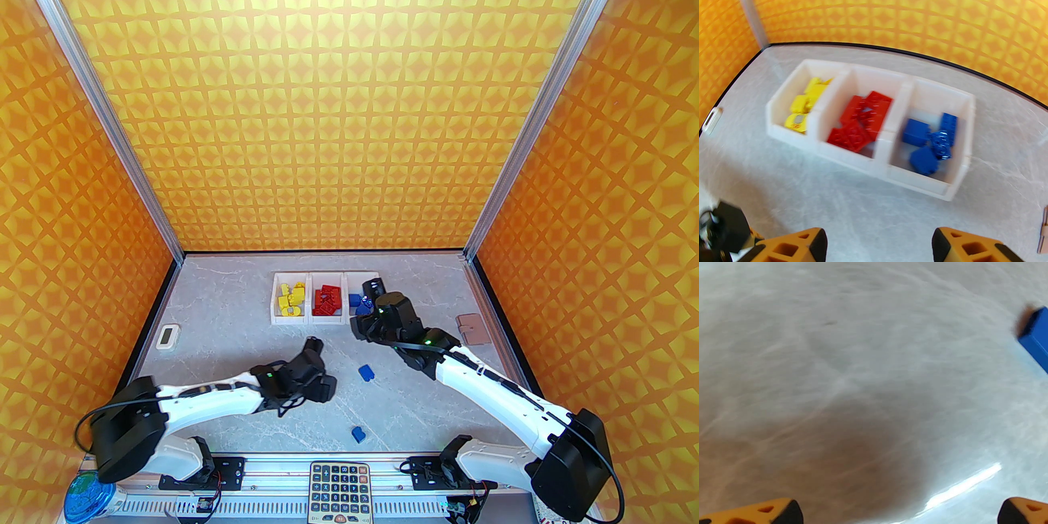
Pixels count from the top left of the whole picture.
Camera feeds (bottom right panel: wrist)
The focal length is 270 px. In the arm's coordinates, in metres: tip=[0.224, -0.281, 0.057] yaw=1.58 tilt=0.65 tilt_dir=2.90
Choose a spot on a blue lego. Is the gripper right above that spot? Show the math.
Blue lego: at (1046, 341)
Spot straight below the gripper: (862, 476)
Gap right in the image ≈ 0.117 m
Gap up in the image ≈ 0.079 m
Image right, in the arm's axes = (cos(yaw), sin(yaw)) = (cos(1.58), sin(1.58)) = (-0.009, 1.000)
Image up, in the arm's axes = (-sin(yaw), cos(yaw)) = (-1.000, -0.009)
Move = gap right × image right + gap up × image up = 0.117 × (-0.009, 1.000) + 0.079 × (-1.000, -0.009) = (-0.080, 0.116) m
New position = tip + move = (0.224, -0.281) + (-0.080, 0.116) = (0.144, -0.165) m
Length of the move = √((-0.080)² + 0.116²) = 0.141 m
Lined up (within 0.02 m)? 0.141 ≥ 0.02, so no
